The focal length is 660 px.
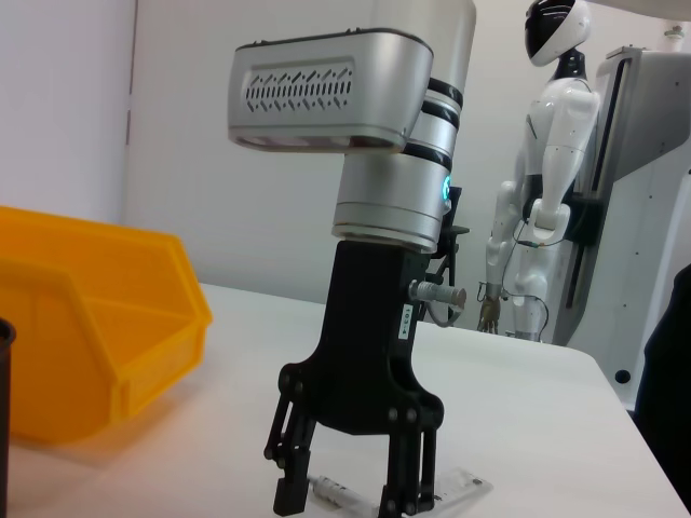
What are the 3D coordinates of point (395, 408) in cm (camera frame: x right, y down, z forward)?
(2.6, 6.6, 29.8)

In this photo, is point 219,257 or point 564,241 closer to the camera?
point 219,257

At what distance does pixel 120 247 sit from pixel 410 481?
0.315 meters

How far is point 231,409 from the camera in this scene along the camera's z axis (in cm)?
50.4

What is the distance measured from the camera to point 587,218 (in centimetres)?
194.7

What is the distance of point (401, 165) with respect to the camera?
297 mm

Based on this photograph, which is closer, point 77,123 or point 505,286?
point 77,123

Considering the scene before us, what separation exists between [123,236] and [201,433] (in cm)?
16.5

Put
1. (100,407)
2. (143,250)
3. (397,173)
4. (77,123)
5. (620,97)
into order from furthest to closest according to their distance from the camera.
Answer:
1. (620,97)
2. (77,123)
3. (143,250)
4. (100,407)
5. (397,173)

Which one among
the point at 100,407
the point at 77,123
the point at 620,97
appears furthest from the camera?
the point at 620,97

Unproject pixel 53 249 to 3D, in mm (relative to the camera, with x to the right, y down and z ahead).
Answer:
(-226, -9, 527)

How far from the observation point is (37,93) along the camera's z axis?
66.0cm

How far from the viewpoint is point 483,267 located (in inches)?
107.98

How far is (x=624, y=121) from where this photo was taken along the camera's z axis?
1898 millimetres

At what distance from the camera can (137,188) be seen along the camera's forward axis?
2.877 feet

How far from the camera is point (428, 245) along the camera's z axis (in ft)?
0.992

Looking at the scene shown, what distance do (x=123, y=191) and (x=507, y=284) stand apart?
1.350 meters

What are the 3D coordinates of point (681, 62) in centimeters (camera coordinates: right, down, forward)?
(94.3, -54.9, 182.1)

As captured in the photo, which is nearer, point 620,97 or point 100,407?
point 100,407

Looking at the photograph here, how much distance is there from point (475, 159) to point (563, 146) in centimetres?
85.0

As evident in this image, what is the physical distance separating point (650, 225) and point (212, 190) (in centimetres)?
150.4

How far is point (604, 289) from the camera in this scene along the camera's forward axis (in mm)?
1986

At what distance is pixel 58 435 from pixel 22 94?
14.66 inches
